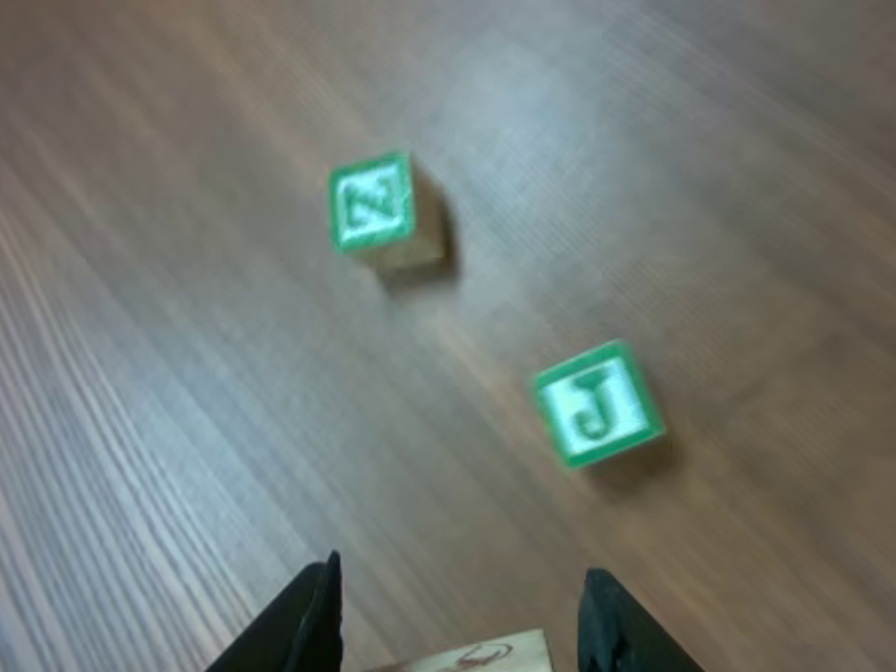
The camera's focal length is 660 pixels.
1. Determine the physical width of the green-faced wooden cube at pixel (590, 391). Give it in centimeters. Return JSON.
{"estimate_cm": 3.0}
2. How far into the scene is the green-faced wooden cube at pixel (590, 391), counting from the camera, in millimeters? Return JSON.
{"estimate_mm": 190}
